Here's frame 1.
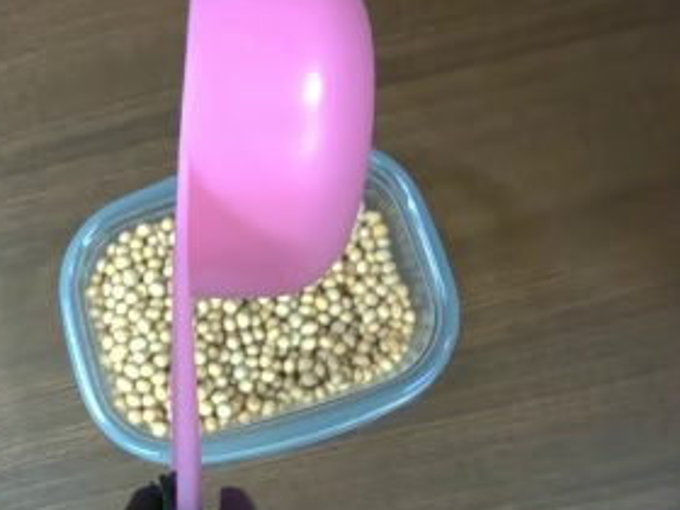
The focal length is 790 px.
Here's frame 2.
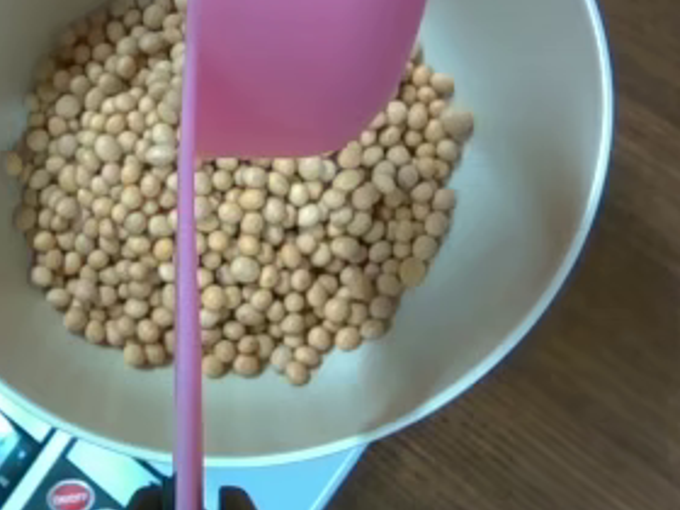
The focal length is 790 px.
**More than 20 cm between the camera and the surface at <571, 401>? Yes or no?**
Yes

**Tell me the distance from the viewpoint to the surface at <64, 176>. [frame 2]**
About 21.7 cm from the camera.

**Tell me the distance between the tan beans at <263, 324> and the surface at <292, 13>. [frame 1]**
Roughly 24.4 cm in a straight line.

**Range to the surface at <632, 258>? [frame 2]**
Somewhere near 27.7 cm.

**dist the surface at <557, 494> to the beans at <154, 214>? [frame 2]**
Around 15.1 cm, point to point.

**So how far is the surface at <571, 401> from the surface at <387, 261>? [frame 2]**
Approximately 8.1 cm.

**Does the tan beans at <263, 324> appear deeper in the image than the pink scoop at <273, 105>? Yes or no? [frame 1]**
Yes

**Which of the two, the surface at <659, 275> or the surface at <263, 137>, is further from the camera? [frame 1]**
Looks like the surface at <659, 275>.

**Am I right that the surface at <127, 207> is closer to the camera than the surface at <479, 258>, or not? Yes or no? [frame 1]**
Yes

